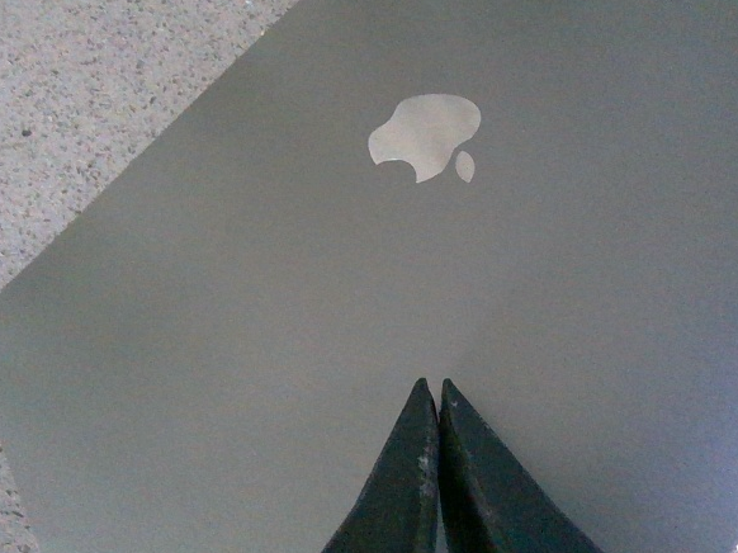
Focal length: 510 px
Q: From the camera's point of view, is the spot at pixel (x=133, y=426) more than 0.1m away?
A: yep
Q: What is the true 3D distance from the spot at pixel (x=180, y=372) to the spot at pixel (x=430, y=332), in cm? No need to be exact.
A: ~8cm
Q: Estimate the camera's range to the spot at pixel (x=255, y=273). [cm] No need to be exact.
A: ~17cm
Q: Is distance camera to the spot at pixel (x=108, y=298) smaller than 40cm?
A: yep
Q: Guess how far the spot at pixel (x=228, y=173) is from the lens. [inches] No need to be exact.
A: ~8in
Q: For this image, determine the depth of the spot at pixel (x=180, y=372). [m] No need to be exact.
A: ~0.16m
